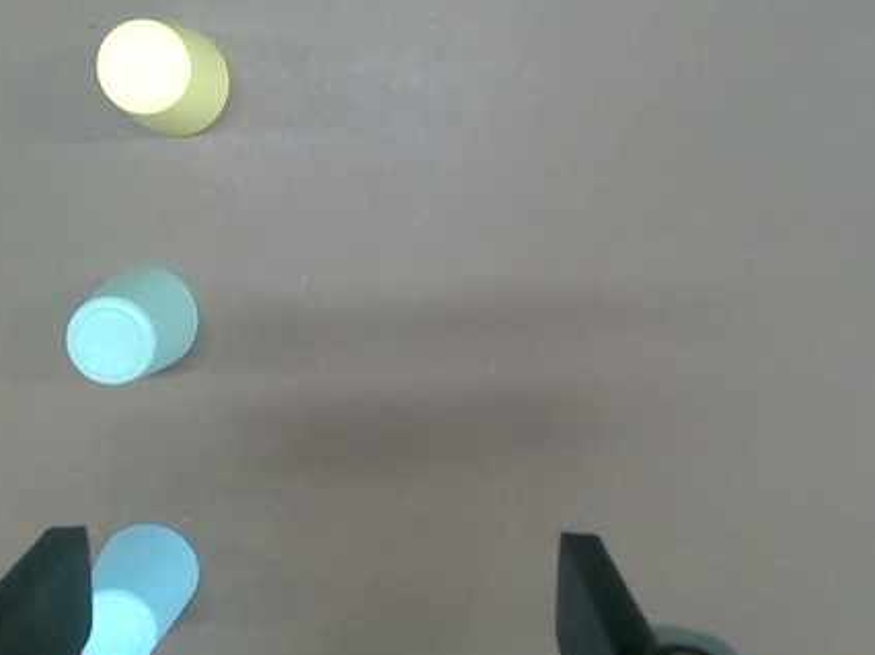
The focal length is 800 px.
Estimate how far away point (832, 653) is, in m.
0.613
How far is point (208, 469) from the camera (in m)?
0.588
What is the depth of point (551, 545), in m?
0.599
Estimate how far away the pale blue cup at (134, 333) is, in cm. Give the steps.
Actual size: about 6.6 cm
Edges: (109, 281), (153, 370)
Apparent size = sqrt((153 - 109)^2 + (370 - 281)^2) = 99 px
Depth = focal length * actual size / apparent size = 800 * 6.6 / 99 = 53.3 cm
